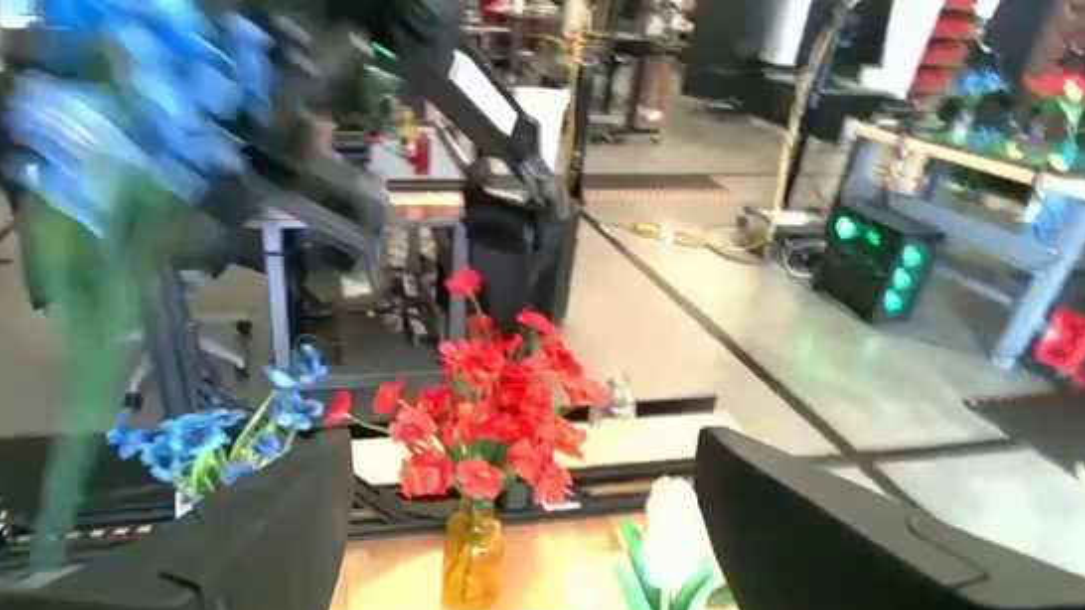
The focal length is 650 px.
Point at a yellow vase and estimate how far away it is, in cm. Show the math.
Position in the image: (469, 553)
Edges: (443, 553), (501, 556)
Apparent span = sqrt((501 - 443)^2 + (556 - 553)^2) = 58 px
Real span: about 6.0 cm
Depth = focal length * real span / apparent span = 650 * 6.0 / 58 = 67.2 cm
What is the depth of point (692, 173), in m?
5.43
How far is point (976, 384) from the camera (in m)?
2.86
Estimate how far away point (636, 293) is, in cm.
351.7
